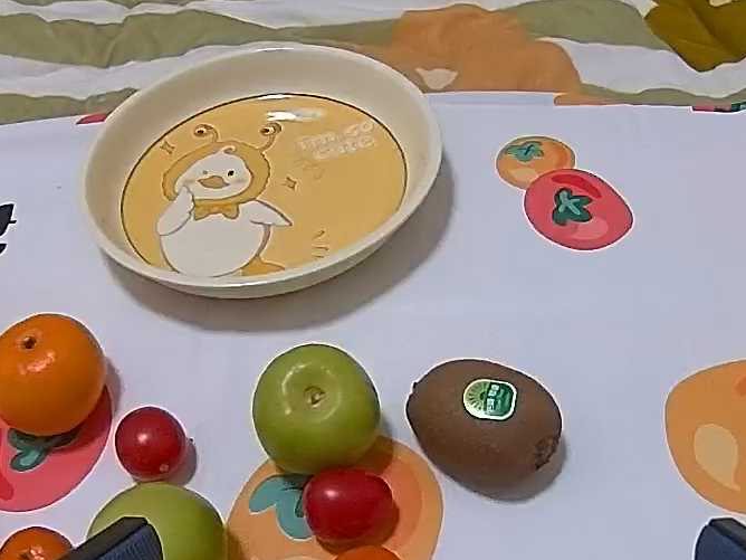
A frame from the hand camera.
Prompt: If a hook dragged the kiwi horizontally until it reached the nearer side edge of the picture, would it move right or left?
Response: right

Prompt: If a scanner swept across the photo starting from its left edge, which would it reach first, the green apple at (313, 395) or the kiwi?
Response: the green apple

